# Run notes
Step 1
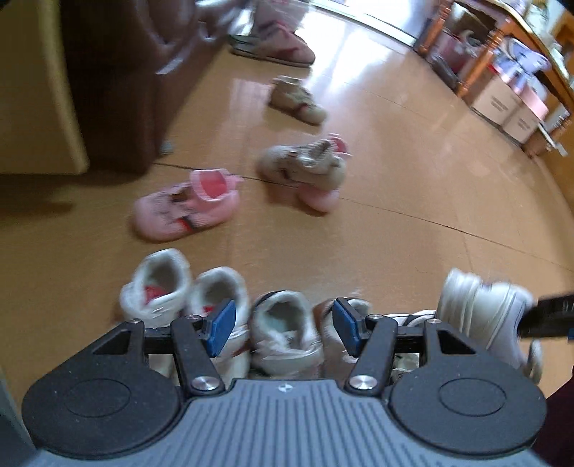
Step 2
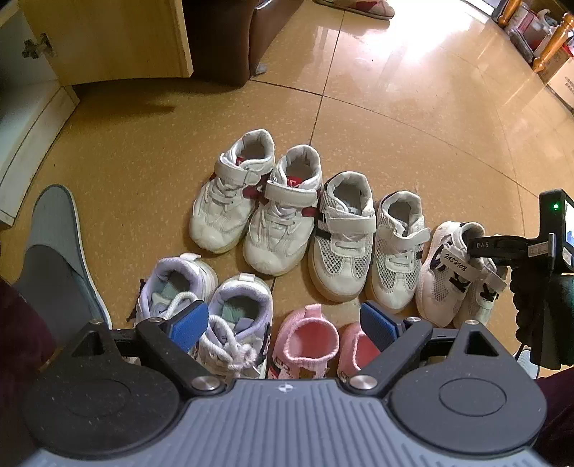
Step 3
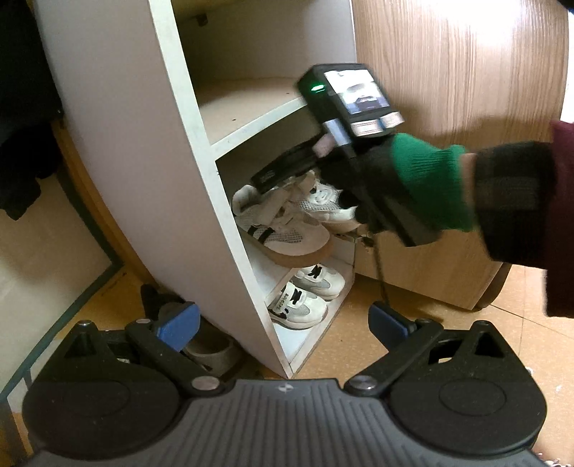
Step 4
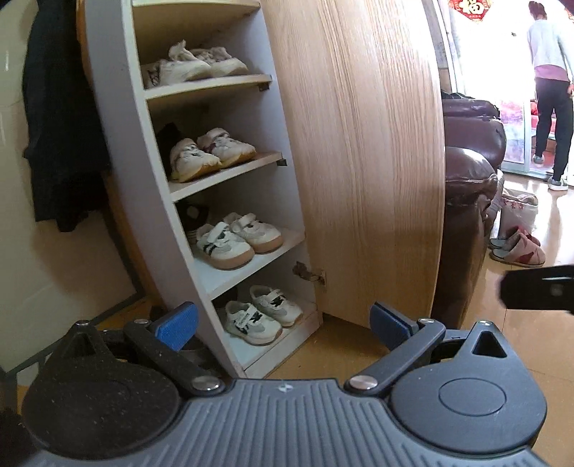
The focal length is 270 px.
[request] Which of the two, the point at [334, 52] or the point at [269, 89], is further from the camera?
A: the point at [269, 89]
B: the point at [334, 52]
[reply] A: the point at [269, 89]
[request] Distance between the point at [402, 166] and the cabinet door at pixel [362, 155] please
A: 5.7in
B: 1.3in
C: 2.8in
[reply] C: 2.8in
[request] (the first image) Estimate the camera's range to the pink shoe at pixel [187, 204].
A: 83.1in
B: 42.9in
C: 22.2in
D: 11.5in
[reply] D: 11.5in
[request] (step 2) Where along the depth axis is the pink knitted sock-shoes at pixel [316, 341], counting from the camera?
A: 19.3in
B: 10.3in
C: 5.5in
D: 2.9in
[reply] B: 10.3in
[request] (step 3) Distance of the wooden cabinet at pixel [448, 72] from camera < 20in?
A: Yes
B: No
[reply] A: Yes
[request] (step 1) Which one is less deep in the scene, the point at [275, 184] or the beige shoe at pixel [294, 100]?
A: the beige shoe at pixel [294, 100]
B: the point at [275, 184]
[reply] B: the point at [275, 184]
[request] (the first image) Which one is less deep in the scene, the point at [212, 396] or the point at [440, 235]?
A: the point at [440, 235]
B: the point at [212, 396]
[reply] B: the point at [212, 396]
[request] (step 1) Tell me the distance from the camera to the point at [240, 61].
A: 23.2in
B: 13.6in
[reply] A: 23.2in
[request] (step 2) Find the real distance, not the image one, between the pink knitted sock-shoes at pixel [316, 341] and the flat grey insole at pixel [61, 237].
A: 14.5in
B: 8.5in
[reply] A: 14.5in
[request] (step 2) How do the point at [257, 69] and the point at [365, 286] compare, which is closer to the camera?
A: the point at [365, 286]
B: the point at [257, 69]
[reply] A: the point at [365, 286]
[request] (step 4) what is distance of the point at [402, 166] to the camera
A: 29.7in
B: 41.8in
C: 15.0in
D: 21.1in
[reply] C: 15.0in
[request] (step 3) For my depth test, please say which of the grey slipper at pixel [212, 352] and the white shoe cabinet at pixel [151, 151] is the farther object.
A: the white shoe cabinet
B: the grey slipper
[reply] B: the grey slipper
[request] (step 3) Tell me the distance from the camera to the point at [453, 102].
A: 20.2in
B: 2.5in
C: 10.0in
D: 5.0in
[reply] C: 10.0in
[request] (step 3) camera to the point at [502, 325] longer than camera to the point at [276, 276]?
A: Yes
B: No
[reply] A: Yes
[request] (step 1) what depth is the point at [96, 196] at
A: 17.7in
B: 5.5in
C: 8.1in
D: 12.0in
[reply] D: 12.0in
